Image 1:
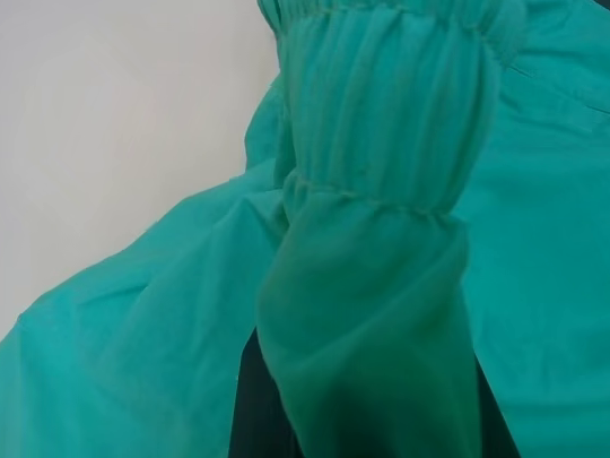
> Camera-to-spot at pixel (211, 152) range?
21.7 cm
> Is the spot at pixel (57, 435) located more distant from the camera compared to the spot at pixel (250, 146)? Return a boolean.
False
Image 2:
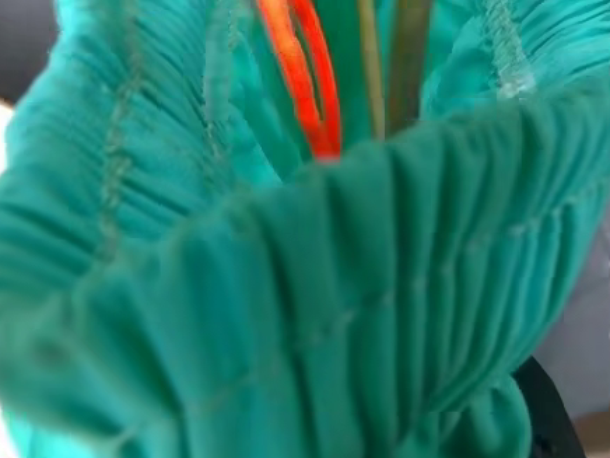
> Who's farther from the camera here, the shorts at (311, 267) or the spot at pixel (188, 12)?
The spot at pixel (188, 12)
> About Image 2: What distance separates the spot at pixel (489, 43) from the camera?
10.5 cm
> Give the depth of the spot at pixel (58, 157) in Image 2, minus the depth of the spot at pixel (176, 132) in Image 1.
-15.4 cm
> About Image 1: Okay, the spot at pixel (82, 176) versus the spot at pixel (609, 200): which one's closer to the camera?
The spot at pixel (609, 200)
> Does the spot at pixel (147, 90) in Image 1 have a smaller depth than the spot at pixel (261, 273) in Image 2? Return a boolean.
False
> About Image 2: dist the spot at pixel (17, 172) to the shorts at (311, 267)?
4.2 cm
